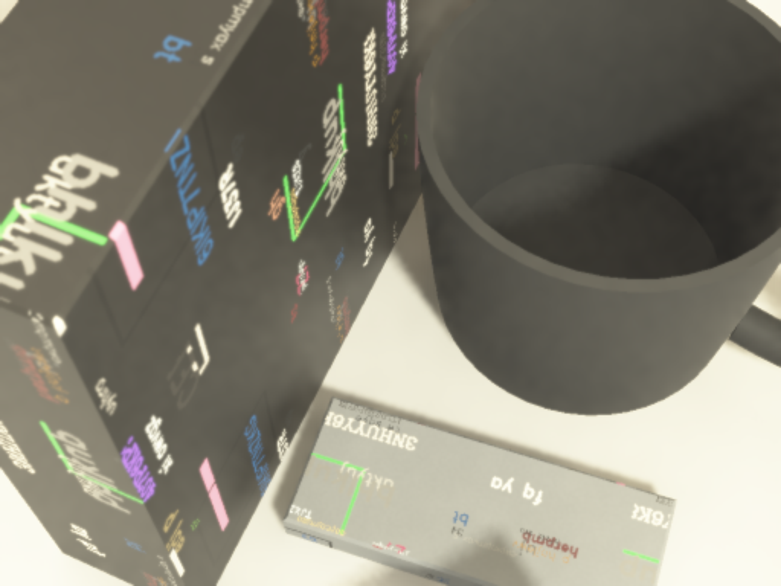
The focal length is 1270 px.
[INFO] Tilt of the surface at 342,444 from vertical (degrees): 90
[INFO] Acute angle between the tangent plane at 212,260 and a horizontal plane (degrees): 90
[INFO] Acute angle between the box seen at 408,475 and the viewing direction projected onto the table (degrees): 71
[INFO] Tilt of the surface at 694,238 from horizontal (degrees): 0
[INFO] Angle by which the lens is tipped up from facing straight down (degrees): 30
